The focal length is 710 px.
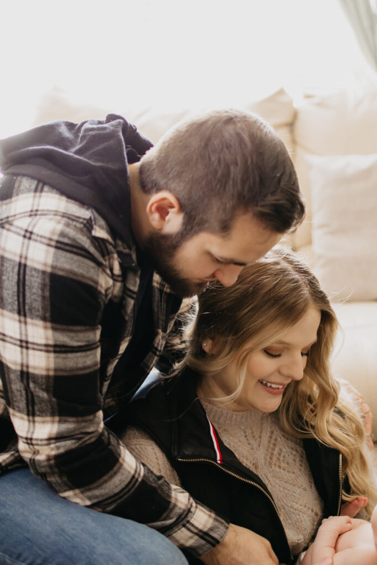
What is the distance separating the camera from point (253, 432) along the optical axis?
130 centimetres

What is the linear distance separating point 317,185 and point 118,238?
4.85 ft

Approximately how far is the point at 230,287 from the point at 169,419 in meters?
0.26

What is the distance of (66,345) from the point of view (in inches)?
37.8

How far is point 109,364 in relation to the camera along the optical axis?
1.11m

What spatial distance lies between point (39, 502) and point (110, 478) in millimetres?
110

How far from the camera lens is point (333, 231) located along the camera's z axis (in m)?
2.29

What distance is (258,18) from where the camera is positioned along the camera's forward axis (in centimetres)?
323

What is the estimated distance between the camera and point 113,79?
3.31 m

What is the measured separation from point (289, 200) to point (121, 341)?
34 cm

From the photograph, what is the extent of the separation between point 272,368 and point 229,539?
300 mm

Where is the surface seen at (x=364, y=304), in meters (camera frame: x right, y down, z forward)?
(0.55, 0.07, 2.20)

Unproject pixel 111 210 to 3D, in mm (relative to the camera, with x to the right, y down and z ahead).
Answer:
(-110, -102, 1020)

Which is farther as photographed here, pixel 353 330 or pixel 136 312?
pixel 353 330

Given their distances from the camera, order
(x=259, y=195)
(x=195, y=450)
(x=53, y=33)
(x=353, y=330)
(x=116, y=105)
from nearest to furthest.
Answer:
(x=259, y=195)
(x=195, y=450)
(x=353, y=330)
(x=116, y=105)
(x=53, y=33)

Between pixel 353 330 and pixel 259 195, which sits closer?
pixel 259 195

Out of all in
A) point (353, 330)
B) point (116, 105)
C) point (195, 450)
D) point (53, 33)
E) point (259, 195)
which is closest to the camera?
point (259, 195)

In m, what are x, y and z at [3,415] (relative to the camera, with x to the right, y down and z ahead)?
(-0.29, 0.21, 1.10)

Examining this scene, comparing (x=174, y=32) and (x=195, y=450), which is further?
(x=174, y=32)

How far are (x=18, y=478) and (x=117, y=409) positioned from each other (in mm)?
244

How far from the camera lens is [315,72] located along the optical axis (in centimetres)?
324

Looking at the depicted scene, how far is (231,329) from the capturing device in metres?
1.24

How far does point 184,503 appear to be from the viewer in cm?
106
